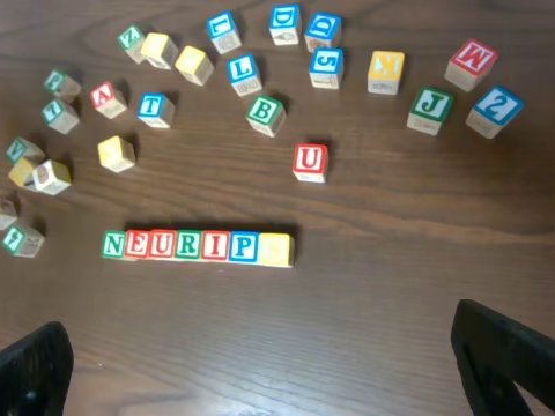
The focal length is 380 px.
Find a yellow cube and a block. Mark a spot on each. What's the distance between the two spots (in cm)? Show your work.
Yellow cube: pixel (274, 243), depth ≈ 36.2 cm
Block: pixel (473, 61), depth ≈ 34.5 cm
Offset across the image ≈ 25.0 cm
Depth offset = 36.2 - 34.5 = 1.7 cm
Distance = √(offset across the image² + depth offset²) = √(25.0² + 1.7²) = 25.1 cm
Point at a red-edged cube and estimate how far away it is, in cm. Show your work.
Location: (311, 154)
Opposite edges: (308, 180), (312, 144)
Size in the image = √((312 - 308)² + (180 - 144)²) = 36 px
Real size ≈ 3.5 cm
Distance = focal length · real size / size in the image = 380 · 3.5 / 36 = 36.9 cm
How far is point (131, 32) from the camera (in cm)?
47.9
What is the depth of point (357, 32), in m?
0.42
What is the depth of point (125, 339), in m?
0.42
